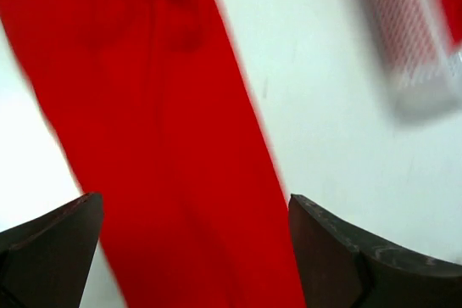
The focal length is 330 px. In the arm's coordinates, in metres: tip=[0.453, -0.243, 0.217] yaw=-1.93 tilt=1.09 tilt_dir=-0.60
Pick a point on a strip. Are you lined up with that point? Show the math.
Strip: pixel (168, 152)
Going straight down, the gripper lands at: (120, 208)
Offset right in the image ≈ 0.047 m
Offset up in the image ≈ 0.059 m
Image right, in the arm's axes = (cos(yaw), sin(yaw)) = (cos(-1.93), sin(-1.93)) = (-0.352, -0.936)
Image up, in the arm's axes = (-sin(yaw), cos(yaw)) = (0.936, -0.352)
Move = offset right × image right + offset up × image up = 0.047 × (-0.352, -0.936) + 0.059 × (0.936, -0.352) = (0.039, -0.065) m
Goal = tip + move = (0.453, -0.243) + (0.039, -0.065) = (0.492, -0.308) m
Length of the move = √(0.039² + (-0.065)²) = 0.076 m
Lined up (within 0.02 m)? 0.076 ≥ 0.02, so no
